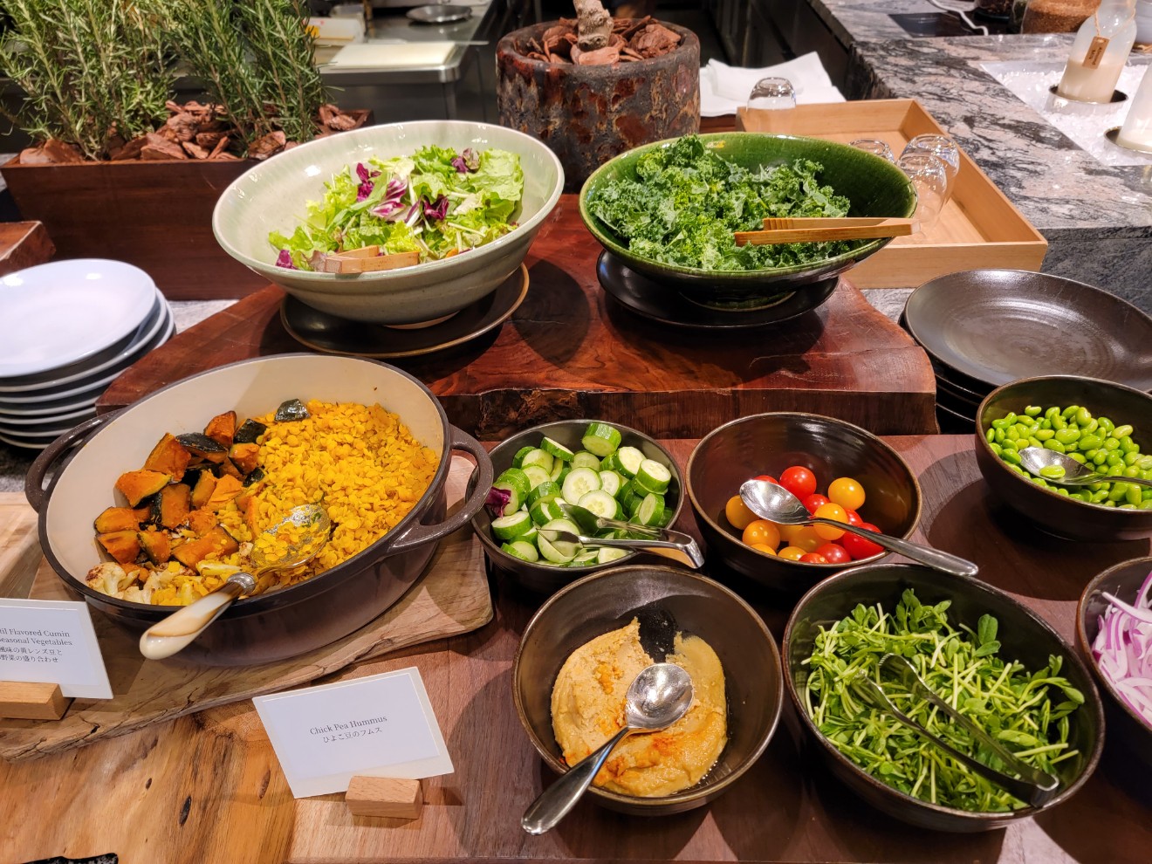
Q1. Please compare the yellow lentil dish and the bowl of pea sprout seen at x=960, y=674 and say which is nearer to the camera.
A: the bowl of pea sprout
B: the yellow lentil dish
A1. A

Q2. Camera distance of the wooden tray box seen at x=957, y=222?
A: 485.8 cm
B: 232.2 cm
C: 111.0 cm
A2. C

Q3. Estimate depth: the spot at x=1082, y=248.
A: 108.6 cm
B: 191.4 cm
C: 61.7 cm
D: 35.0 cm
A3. A

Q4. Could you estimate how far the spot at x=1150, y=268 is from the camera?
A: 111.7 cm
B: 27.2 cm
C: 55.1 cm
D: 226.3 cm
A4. A

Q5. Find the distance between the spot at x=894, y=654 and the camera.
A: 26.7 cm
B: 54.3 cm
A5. B

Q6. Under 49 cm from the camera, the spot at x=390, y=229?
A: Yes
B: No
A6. B

